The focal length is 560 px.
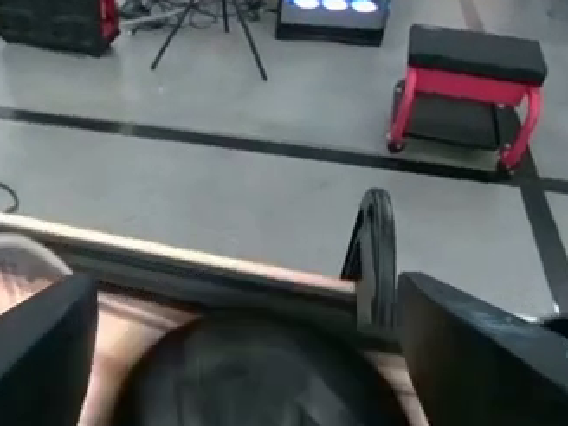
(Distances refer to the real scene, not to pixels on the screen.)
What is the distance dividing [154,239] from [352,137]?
82.3 cm

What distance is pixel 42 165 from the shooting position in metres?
1.700

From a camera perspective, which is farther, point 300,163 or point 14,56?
point 14,56

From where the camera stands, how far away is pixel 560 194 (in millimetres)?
1872

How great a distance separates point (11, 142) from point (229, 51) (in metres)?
1.031

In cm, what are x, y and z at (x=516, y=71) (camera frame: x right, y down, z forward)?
(65.8, -40.8, 173.6)

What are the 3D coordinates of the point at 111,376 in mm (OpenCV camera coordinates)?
(-86, 82, 271)

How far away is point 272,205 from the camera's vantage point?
1683 millimetres

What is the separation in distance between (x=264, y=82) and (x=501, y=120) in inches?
33.37

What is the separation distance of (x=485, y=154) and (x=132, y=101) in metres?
1.242

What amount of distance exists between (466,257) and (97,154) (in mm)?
1143

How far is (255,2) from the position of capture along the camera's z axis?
8.795ft

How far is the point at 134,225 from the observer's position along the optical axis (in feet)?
5.077

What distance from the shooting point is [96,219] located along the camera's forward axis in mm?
1553

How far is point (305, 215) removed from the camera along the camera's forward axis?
166.6cm

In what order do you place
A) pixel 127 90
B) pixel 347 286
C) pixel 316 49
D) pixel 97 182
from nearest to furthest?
1. pixel 347 286
2. pixel 97 182
3. pixel 127 90
4. pixel 316 49

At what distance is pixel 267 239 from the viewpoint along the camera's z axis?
157.4 cm

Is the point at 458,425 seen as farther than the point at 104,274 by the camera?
No

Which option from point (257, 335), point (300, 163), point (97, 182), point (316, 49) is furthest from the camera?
point (316, 49)

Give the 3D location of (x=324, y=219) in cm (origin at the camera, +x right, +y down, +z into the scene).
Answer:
(10.9, 1.7, 166.3)

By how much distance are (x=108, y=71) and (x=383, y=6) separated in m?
1.201

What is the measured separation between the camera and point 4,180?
1.622 metres

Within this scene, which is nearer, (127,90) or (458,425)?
(458,425)
